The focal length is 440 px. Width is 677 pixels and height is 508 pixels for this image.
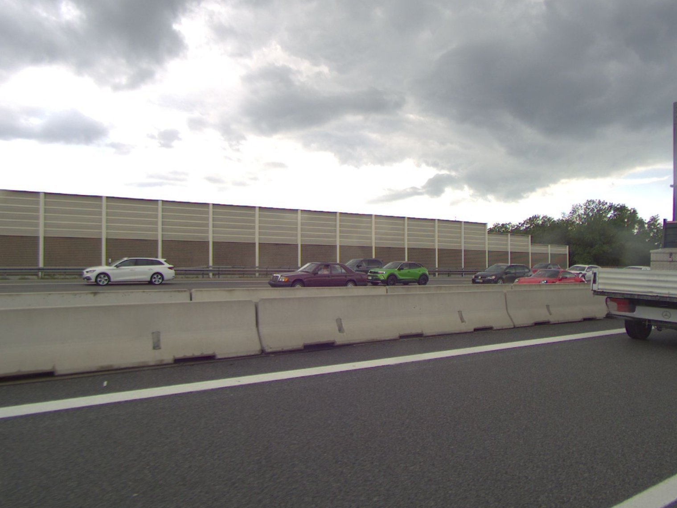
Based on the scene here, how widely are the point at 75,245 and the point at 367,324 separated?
30.3 m

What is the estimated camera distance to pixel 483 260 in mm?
51776

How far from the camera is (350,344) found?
7465 millimetres

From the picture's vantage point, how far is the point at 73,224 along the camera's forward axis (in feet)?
101

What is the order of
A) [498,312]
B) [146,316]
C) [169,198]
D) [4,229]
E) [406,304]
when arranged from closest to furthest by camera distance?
[146,316] → [406,304] → [498,312] → [4,229] → [169,198]

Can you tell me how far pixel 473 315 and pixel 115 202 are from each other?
30608 millimetres

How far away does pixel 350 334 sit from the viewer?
750 centimetres

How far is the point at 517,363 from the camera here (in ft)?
21.7

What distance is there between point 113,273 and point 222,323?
722 inches

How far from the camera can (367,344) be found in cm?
744

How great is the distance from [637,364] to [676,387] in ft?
2.95

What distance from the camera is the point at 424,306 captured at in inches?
344

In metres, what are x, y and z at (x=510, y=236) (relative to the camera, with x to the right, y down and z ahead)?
(20.86, -2.03, 54.84)

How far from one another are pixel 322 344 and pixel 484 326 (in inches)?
157

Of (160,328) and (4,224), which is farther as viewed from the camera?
(4,224)

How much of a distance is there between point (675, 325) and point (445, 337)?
10.7 ft

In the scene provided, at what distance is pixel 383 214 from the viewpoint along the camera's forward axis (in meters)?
44.5

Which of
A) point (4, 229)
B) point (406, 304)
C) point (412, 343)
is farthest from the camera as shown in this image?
point (4, 229)

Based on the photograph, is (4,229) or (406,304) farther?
(4,229)

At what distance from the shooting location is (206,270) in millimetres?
35511

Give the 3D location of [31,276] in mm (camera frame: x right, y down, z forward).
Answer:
(-18148, 1273, 24834)

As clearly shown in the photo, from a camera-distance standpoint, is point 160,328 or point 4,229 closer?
point 160,328

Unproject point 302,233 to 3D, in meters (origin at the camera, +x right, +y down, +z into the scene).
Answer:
(-3.28, -1.78, 40.01)
